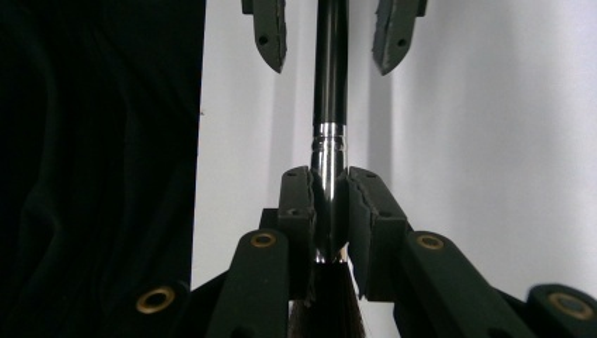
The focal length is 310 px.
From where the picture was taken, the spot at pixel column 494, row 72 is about 0.171 meters away.
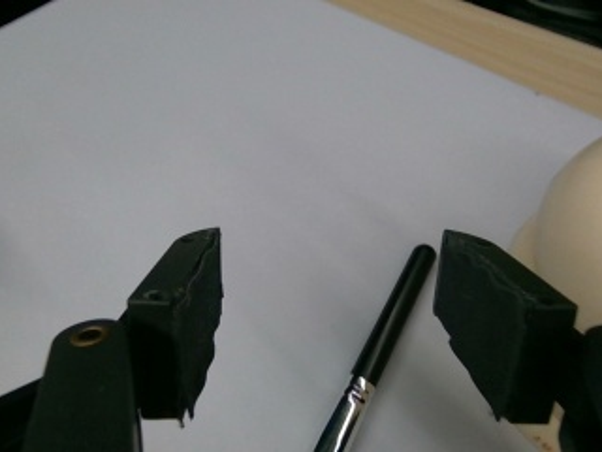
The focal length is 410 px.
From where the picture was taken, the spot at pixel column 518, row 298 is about 0.072 meters away.
